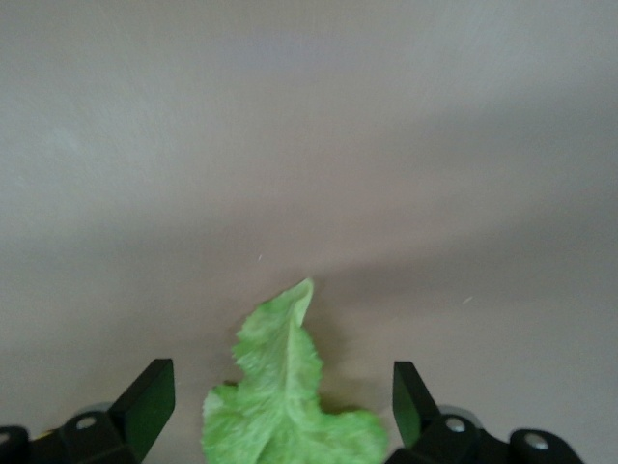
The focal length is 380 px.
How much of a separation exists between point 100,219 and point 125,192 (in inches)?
0.95

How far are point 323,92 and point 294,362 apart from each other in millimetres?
155

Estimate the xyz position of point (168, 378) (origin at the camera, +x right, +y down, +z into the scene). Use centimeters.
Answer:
(-5.6, 5.7, 14.6)

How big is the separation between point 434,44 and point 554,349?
0.198m

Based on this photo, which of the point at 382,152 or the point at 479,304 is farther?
the point at 479,304

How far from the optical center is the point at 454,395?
9.72 inches

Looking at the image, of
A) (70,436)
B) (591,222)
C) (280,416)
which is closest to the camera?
(70,436)

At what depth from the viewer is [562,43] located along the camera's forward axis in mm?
186

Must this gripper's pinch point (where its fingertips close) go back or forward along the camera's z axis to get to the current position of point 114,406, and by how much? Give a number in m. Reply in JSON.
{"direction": "back", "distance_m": 0.049}

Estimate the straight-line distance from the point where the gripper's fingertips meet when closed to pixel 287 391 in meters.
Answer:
0.079

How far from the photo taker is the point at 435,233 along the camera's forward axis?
217mm

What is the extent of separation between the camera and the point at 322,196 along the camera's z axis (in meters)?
0.214

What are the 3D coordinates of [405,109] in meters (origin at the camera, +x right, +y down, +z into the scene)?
(0.050, -0.066, 0.198)

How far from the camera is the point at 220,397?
0.807 feet

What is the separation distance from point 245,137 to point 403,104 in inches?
3.42

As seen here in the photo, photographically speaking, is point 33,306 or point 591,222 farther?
point 33,306

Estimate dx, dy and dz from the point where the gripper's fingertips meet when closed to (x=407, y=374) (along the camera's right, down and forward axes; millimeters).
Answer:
(45, -9, -30)

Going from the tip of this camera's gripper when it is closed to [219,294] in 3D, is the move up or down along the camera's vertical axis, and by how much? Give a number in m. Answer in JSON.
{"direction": "up", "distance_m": 0.022}

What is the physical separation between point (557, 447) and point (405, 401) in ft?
0.153

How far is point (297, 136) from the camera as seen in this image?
0.673ft

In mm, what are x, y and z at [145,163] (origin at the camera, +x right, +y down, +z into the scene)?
(-95, -40, 213)

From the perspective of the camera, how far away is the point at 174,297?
0.236 metres

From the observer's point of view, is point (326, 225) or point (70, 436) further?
point (326, 225)

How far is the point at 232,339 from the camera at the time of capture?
243mm

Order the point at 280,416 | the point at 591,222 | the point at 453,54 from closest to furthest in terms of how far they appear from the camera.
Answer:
the point at 453,54 < the point at 591,222 < the point at 280,416

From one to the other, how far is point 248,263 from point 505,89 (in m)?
0.171

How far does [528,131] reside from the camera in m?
0.198
